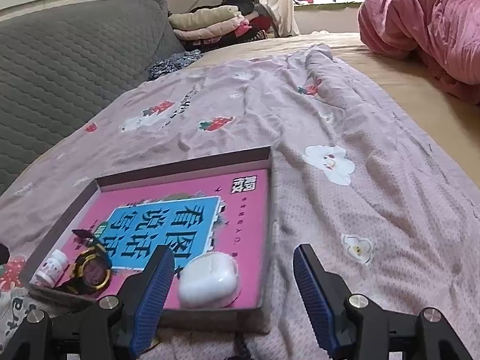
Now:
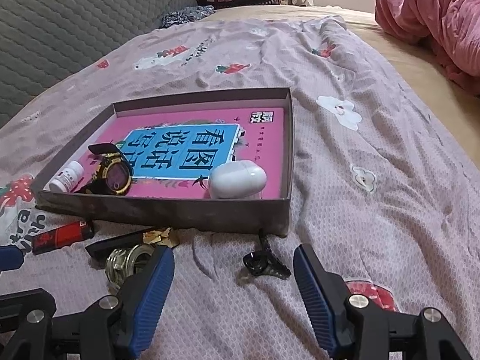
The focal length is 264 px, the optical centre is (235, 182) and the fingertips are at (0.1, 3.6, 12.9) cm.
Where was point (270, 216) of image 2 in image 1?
[245, 320]
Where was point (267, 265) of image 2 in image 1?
out of view
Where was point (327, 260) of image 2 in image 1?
out of view
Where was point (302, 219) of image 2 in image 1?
[284, 315]
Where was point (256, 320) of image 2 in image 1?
out of view
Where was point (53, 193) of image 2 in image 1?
[38, 287]
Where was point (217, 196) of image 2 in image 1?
[185, 306]
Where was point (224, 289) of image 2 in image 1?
out of view
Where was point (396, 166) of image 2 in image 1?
[395, 224]
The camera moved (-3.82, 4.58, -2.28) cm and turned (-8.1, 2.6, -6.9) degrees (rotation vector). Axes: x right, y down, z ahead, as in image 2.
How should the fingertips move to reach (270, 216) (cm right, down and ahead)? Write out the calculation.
Match in image 1: (245, 320)
Lens distortion: too large to triangulate
Estimated depth ~ 20.1 cm
Right of the camera = (x - centre x) * depth / focal length = (270 - 235) * 20.1 / 264 = 2.7 cm
Down from the camera = (y - centre y) * depth / focal length = (216 - 182) * 20.1 / 264 = 2.6 cm
From the fingertips = (right, down, depth) - fingertips = (2.7, 2.6, 20.1) - (0.1, 3.6, 12.9) = (2.6, -1.0, 7.2) cm
Would closing now pinch that exact spot? no
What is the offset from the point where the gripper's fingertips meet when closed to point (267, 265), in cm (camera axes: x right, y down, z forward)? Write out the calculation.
Match in image 1: out of view, so can't triangulate
Estimated depth ~ 19.0 cm
Right of the camera ~ 2.4 cm
Down from the camera ~ 6.2 cm
From the fingertips = (right, down, depth) - fingertips = (2.4, 6.2, 19.0) - (0.1, 3.6, 12.9) = (2.3, 2.6, 6.1) cm
Would closing now pinch that exact spot? no
